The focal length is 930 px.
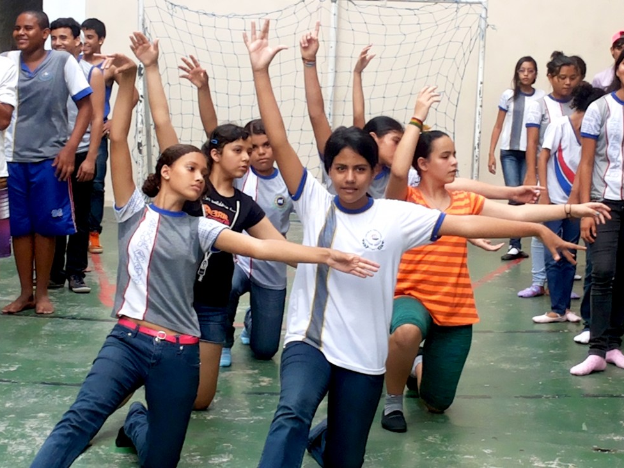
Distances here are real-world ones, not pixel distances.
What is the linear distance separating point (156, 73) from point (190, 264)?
1.11 m

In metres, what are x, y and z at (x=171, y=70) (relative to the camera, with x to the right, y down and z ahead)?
(-1.64, -1.91, 10.79)

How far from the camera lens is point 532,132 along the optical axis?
727 cm

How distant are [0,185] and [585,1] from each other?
25.0ft

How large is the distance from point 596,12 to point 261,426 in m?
8.06

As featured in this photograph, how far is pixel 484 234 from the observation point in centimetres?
340

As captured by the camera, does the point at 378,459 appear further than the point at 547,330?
No

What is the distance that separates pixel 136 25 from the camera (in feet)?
34.9

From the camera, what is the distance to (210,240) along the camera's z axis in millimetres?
3447

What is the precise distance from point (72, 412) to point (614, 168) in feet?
10.8

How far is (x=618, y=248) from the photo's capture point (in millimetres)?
5146

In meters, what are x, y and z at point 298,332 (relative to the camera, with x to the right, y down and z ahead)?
(-0.05, 0.36, 3.43)

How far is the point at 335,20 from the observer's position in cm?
1057

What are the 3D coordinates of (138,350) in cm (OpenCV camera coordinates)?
(-62, 41, 331)

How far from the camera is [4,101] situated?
5221mm

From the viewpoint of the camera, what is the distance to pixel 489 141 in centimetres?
1077

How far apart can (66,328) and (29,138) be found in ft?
4.06

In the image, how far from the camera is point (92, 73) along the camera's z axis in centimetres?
654

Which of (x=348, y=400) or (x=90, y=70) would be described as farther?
(x=90, y=70)

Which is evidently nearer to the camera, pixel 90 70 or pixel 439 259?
pixel 439 259

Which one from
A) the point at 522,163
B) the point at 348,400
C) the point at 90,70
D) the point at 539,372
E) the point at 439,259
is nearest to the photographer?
the point at 348,400

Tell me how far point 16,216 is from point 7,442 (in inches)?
90.9

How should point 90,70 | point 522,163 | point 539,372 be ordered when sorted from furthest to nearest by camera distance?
point 522,163 > point 90,70 > point 539,372
